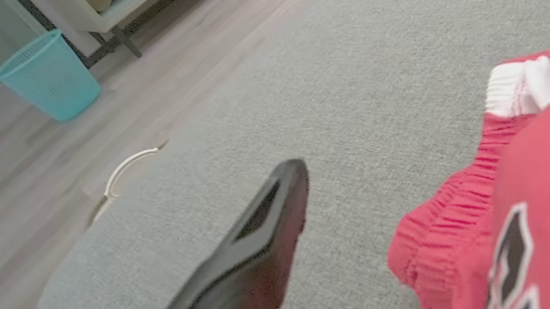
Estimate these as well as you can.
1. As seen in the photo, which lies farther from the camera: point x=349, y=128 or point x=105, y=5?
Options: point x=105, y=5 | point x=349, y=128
point x=105, y=5
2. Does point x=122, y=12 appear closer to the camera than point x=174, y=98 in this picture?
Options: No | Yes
No
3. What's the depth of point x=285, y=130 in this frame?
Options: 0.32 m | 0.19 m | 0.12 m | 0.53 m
0.32 m
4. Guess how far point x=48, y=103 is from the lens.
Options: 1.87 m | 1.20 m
1.87 m
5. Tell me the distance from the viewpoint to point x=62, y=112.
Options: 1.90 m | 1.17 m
1.90 m
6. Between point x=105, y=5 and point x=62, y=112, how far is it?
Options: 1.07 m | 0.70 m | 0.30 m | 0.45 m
0.45 m
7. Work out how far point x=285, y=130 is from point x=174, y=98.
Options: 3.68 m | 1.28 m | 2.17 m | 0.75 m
1.28 m
